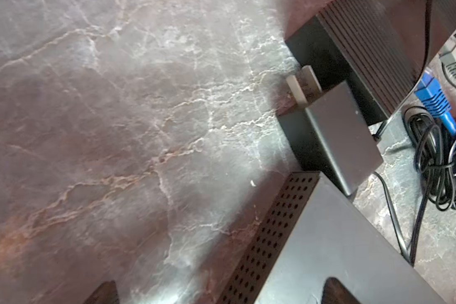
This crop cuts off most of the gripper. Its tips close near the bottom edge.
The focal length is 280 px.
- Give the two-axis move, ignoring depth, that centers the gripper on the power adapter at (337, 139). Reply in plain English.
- 6.1 cm to the right and 2.3 cm up to line up with the power adapter at (337, 139).
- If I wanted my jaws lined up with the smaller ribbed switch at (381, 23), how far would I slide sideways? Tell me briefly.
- 9.7 cm to the right, more or less.
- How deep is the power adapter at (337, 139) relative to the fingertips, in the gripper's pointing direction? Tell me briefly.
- 6.4 cm.
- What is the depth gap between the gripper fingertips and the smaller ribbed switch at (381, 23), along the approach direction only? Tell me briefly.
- 11.3 cm or so.
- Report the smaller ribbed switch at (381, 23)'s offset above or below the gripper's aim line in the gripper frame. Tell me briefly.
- About 6.9 cm up.
